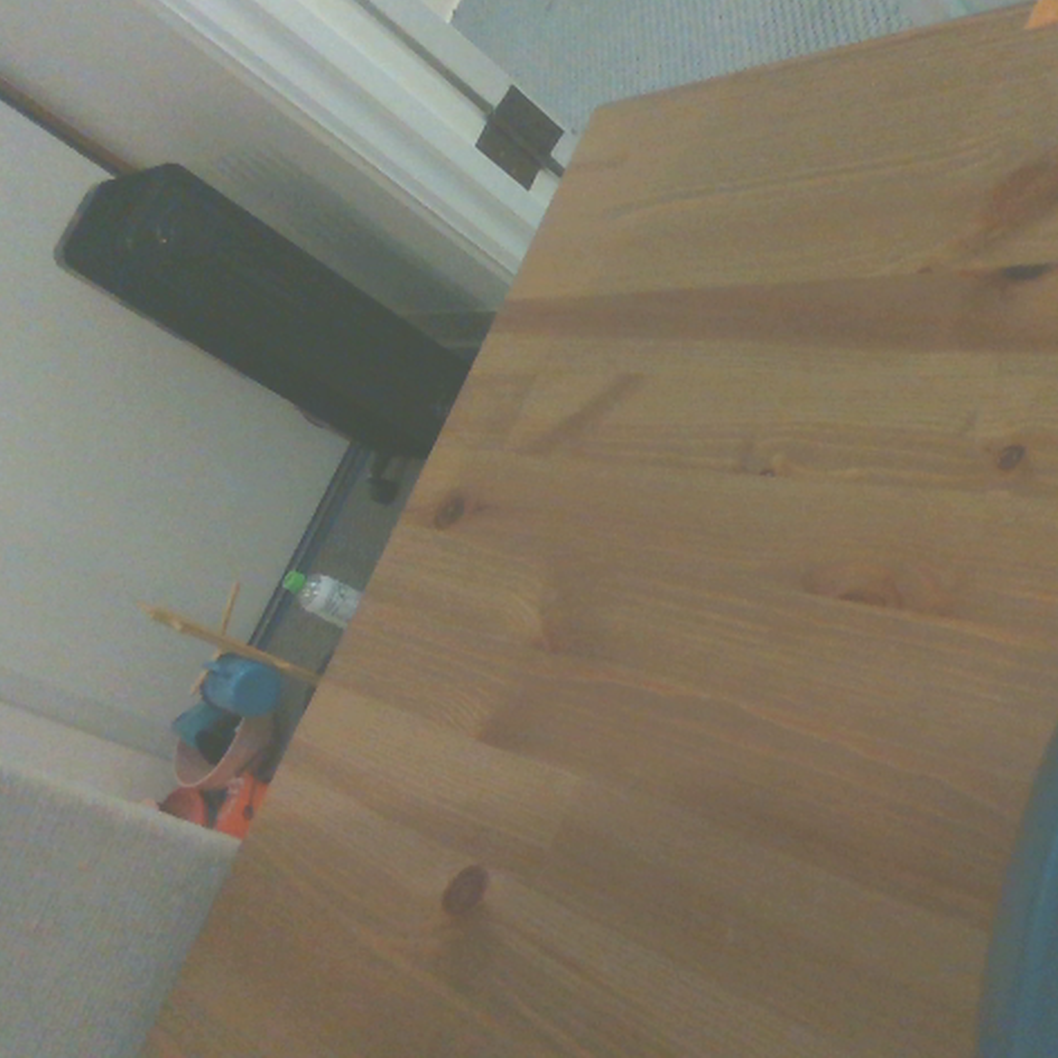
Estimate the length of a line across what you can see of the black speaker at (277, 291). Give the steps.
True size: about 21.4 cm
Opposite edges: (233, 363), (303, 251)
Apparent size = sqrt((303 - 233)^2 + (363 - 251)^2) = 132 px
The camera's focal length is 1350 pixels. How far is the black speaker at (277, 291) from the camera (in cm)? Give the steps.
Depth = focal length * true size / apparent size = 1350 * 21.4 / 132 = 218.9 cm
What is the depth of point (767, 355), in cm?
59.4
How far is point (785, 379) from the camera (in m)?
0.578
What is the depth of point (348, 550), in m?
2.675
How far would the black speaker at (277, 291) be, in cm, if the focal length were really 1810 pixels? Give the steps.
Depth = focal length * true size / apparent size = 1810 * 21.4 / 132 = 293.4 cm
